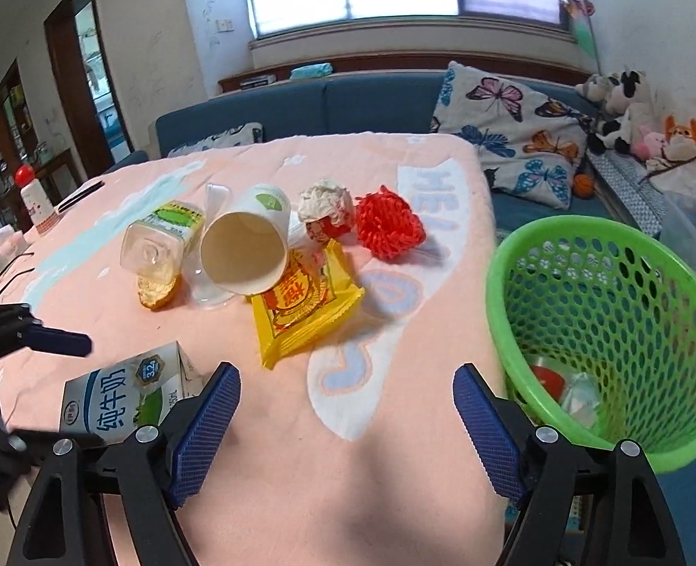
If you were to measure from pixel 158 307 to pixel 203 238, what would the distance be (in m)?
0.114

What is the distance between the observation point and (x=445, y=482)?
14.5cm

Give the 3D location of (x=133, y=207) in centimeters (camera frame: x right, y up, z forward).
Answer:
(-40.5, 14.2, 50.6)

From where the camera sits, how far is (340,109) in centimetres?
121.6

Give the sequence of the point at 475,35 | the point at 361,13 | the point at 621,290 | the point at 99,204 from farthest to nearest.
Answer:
the point at 361,13
the point at 475,35
the point at 99,204
the point at 621,290

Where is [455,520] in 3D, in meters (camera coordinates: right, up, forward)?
(0.055, -0.122, 0.128)

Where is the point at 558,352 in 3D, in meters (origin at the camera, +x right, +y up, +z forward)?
(0.290, -0.097, 0.375)

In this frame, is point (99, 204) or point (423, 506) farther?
point (99, 204)

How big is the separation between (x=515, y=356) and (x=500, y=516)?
3.91 inches

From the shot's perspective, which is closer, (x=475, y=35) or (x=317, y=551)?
(x=317, y=551)

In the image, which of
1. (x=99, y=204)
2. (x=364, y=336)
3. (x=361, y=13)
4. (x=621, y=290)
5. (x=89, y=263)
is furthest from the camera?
(x=361, y=13)

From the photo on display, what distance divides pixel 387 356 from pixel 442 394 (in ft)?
0.152

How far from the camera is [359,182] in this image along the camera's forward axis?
41.9 cm

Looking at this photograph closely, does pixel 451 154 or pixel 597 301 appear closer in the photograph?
pixel 597 301

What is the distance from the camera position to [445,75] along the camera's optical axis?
1.015m

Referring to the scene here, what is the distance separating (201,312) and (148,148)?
191.8cm

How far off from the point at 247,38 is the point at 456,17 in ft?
4.404

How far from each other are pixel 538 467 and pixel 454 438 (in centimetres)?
11.0

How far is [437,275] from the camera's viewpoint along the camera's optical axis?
266 mm

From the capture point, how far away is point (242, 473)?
15.9 centimetres

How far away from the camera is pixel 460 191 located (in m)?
0.371

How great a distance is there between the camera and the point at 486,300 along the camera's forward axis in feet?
0.732

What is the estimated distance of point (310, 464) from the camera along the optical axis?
0.163 metres
